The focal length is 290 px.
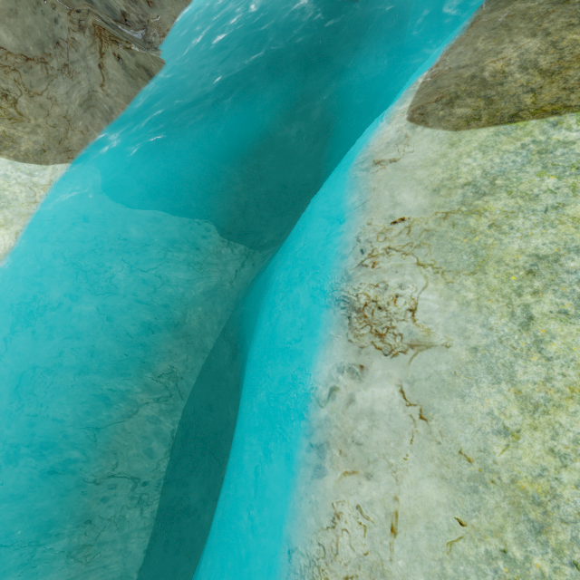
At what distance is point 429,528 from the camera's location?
11.4ft

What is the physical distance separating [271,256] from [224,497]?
7.83 meters

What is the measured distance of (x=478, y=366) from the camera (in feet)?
12.9

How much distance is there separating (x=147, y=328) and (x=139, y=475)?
5.84 meters

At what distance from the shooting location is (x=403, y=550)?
348 centimetres

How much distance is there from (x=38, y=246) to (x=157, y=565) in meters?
12.4

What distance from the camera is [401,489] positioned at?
373 centimetres

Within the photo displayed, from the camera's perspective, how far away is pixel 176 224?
42.3 feet

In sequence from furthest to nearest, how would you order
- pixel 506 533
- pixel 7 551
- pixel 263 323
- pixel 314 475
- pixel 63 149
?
1. pixel 63 149
2. pixel 7 551
3. pixel 263 323
4. pixel 314 475
5. pixel 506 533

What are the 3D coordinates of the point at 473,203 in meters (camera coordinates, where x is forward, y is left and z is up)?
(4.88, -3.09, 1.46)

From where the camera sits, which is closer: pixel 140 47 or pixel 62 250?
pixel 62 250

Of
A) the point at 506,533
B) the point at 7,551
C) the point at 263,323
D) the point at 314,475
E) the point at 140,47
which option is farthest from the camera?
the point at 140,47

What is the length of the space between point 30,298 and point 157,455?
25.5 feet

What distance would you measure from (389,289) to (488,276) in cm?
142

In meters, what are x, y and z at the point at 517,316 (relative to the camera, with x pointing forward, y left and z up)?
(3.99, -3.13, -0.37)

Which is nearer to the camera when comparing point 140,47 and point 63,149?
point 63,149

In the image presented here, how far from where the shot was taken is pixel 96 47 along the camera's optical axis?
11.5 meters

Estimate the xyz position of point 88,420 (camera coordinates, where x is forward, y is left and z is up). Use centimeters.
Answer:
(1067, 742, -479)

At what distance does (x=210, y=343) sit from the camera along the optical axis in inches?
475

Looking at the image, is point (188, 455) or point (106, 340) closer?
point (106, 340)

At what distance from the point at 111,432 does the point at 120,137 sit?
39.6 ft

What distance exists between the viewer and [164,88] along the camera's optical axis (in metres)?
12.7

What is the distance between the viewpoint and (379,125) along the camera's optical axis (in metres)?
6.83
